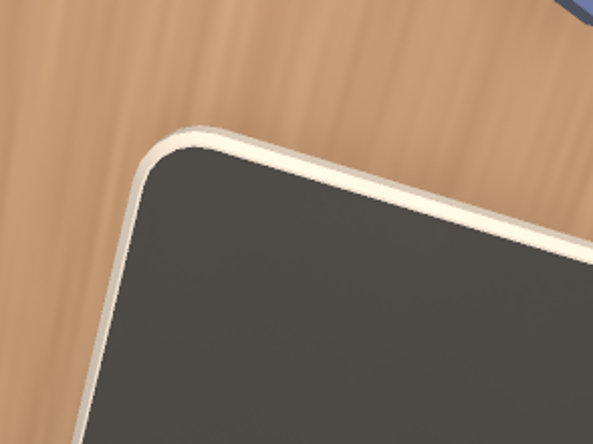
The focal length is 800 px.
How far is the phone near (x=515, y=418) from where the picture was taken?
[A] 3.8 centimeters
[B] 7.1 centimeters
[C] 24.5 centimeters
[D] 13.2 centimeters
D

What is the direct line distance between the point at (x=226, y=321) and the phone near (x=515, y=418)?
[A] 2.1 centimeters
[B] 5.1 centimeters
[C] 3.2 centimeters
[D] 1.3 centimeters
B

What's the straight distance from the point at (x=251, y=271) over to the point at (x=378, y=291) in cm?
2.0 centimeters

